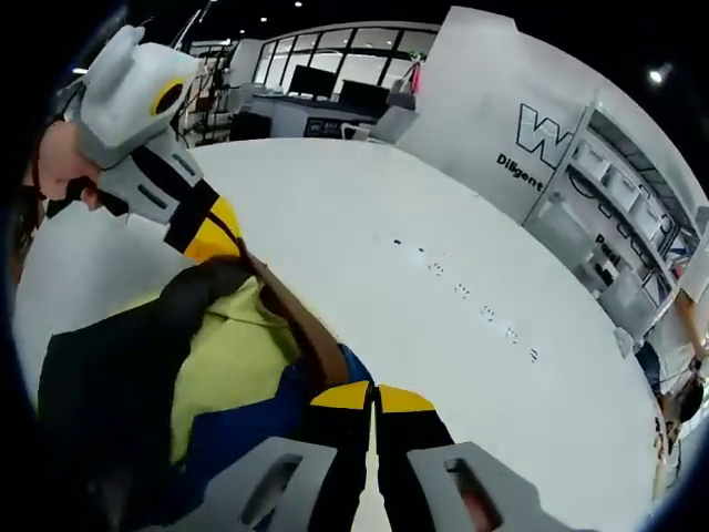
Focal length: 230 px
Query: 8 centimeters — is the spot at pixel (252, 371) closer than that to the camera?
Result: nope
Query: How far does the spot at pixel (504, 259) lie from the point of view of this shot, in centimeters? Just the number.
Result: 37.9
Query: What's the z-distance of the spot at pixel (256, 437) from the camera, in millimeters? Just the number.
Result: 91
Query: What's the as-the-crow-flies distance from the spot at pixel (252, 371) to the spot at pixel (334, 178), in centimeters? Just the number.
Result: 35.1
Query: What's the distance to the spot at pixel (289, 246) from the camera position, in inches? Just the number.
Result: 8.8
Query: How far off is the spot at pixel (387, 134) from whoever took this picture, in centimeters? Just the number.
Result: 170.5
